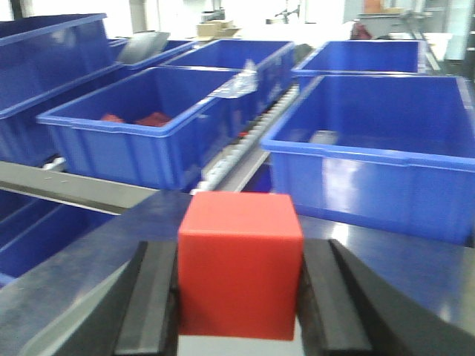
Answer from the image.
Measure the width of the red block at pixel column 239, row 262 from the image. Roughly 3.4 centimeters
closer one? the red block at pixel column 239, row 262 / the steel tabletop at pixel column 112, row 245 The red block
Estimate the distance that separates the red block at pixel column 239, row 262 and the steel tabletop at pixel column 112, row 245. Roughly 55.1 centimeters
